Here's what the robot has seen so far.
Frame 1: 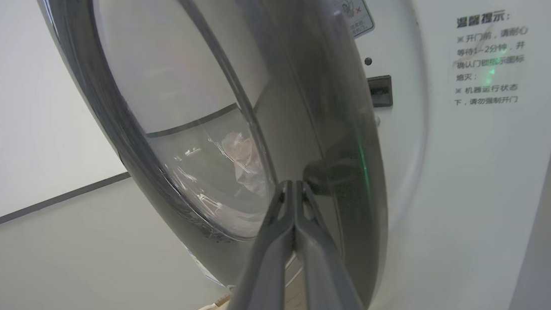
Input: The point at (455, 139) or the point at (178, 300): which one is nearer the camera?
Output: The point at (455, 139) is nearer.
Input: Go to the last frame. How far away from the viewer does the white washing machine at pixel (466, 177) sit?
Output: 12.9 centimeters.
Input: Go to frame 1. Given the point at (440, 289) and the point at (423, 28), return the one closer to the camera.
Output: the point at (423, 28)
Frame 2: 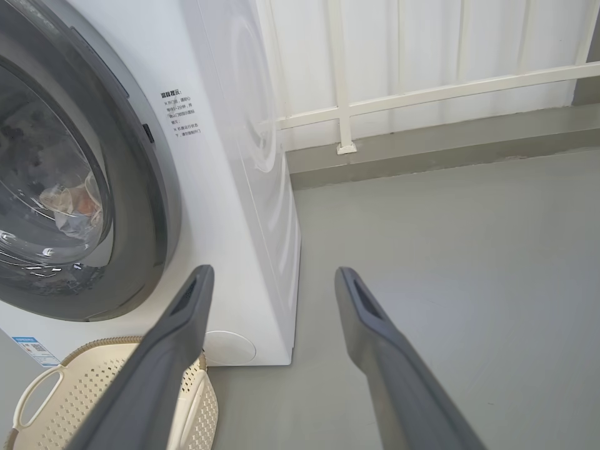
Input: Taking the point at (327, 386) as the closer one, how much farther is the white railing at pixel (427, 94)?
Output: About 51.5 centimeters further away.
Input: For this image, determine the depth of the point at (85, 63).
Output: Its depth is about 23.3 centimeters.
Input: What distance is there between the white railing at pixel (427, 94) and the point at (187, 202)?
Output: Around 93.5 centimeters.
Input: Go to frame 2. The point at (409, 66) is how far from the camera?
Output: It's about 99.9 centimeters away.
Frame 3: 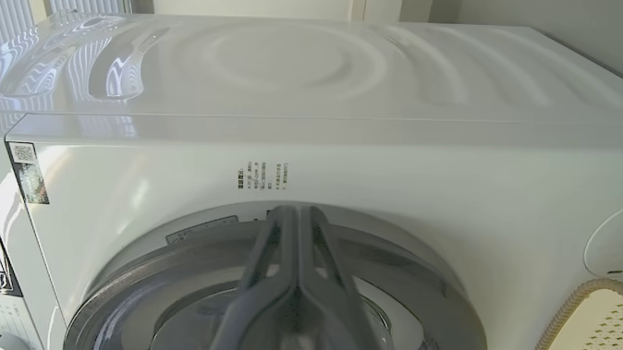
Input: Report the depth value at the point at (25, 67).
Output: 46.2 centimeters.
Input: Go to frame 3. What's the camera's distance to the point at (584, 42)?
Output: Looks like 62.9 centimeters.
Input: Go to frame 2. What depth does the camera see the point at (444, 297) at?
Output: 60.7 centimeters.
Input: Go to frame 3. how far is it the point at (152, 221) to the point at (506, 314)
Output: 39.5 centimeters
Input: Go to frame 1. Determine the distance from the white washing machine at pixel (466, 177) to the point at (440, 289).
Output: Somewhere around 10.2 centimeters.
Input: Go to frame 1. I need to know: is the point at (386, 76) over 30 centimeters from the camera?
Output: no
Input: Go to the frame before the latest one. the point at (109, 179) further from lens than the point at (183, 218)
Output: no
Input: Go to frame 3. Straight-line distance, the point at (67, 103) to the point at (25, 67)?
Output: roughly 11.0 centimeters
